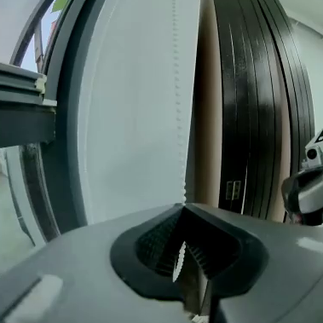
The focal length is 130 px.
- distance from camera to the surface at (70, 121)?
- ~23.7 cm
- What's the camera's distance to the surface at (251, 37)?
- ~23.4 cm
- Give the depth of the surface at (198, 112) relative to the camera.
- ~25.4 cm
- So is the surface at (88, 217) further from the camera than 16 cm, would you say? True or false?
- true
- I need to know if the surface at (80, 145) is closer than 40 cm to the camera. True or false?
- true
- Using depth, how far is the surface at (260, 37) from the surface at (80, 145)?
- ~62.5 cm
